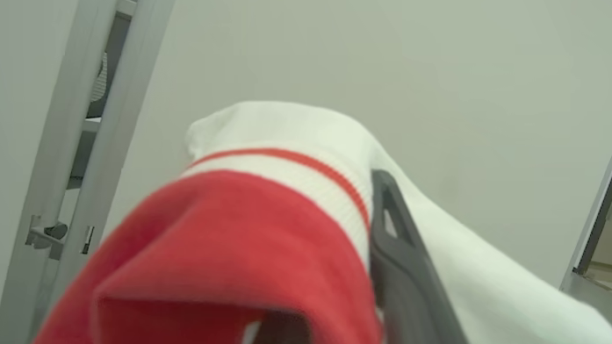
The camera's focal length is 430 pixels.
Input: What's the spatial distance between the surface at (12, 173) and the surface at (255, 91), in centimetres? Use a full sentence.
Output: Going straight from the surface at (12, 173) to the surface at (255, 91) covers 27.9 centimetres.
Input: Guess how far the surface at (308, 38) is from the lens. Report lengths in centimetres. Use a full sentence.
Output: The estimated depth of the surface at (308, 38) from the camera is 56.1 centimetres.
Input: Is the surface at (598, 118) nearer than 50 centimetres to the camera or not?
Output: nope
Input: Estimate depth: the surface at (12, 173). Report lengths in centimetres. Use a full sentence.
Output: The camera is separated from the surface at (12, 173) by 48.2 centimetres.
